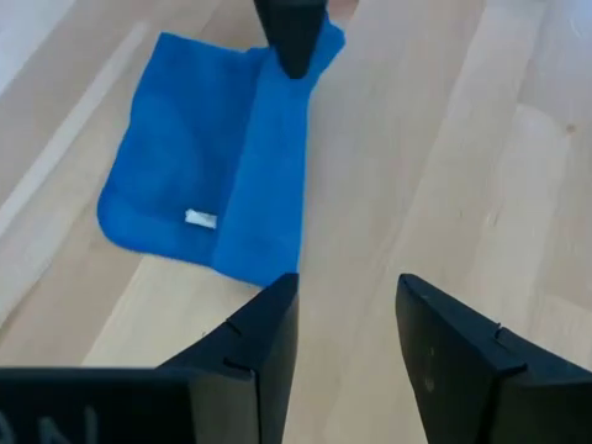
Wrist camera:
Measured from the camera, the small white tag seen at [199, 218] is 0.25 m away.
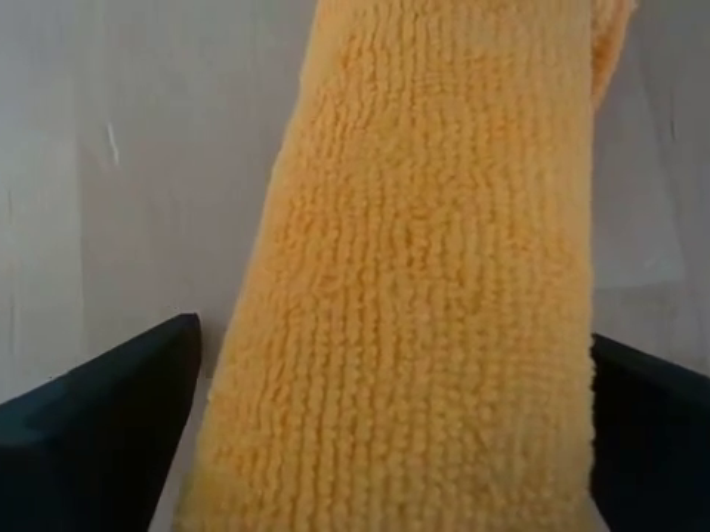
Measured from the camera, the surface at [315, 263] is 0.07 m away.
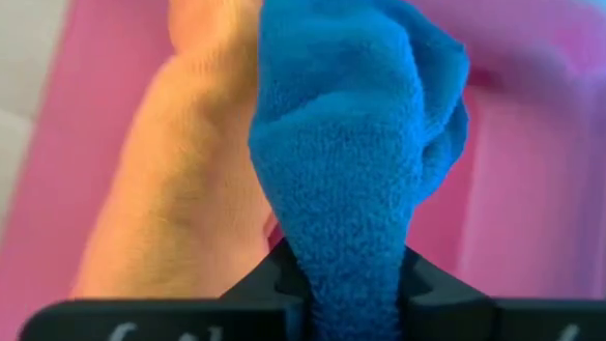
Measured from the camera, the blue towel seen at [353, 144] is 0.08 m away.
